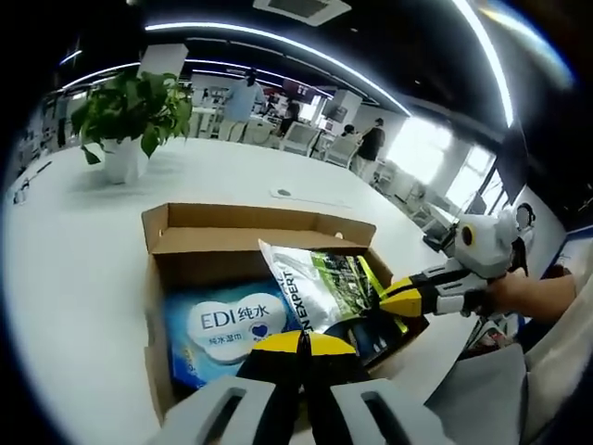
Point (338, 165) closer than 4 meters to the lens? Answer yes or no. Yes.
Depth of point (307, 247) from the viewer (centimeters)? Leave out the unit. 24
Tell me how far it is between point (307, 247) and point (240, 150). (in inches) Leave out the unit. 30
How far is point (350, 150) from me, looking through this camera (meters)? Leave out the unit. 3.04
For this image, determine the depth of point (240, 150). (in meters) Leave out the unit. 0.79
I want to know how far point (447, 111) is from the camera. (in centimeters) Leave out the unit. 258
